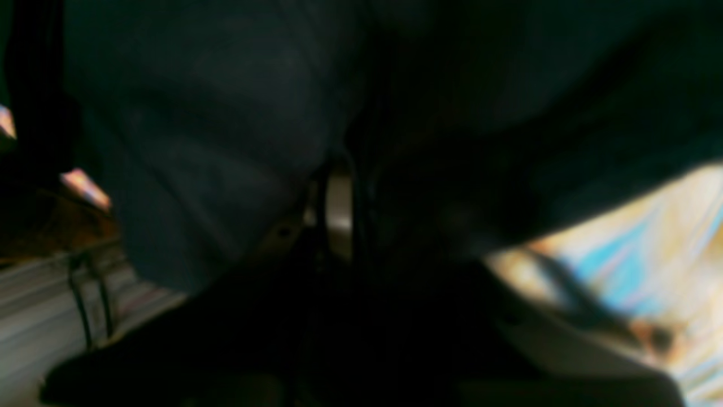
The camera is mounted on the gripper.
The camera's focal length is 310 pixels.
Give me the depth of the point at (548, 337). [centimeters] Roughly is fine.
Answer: 5
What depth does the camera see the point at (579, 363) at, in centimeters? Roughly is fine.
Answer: 5
